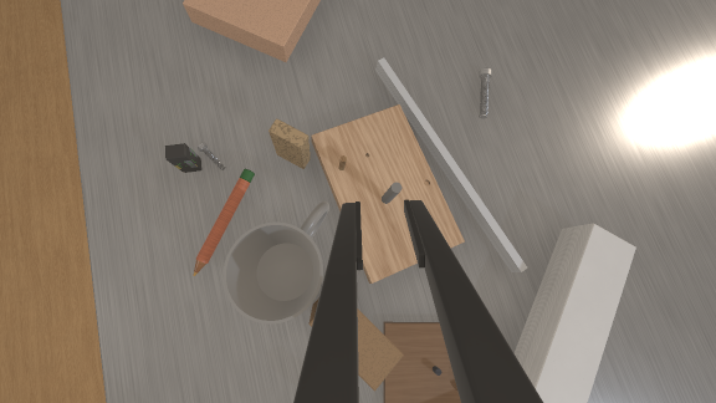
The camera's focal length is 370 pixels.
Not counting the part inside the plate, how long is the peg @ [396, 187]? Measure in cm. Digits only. 6
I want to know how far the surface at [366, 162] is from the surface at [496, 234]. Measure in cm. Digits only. 17
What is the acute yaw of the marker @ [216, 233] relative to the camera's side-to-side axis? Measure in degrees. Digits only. 67
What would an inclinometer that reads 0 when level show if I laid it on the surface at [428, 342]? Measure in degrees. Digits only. 0
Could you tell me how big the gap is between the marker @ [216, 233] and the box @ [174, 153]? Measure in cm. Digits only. 4
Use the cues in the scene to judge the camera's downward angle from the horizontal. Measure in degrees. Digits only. 78
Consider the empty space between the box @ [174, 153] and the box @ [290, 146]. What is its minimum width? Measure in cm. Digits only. 8
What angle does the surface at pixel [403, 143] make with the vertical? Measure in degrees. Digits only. 90
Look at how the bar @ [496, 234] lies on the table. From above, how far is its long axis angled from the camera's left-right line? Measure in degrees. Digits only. 58
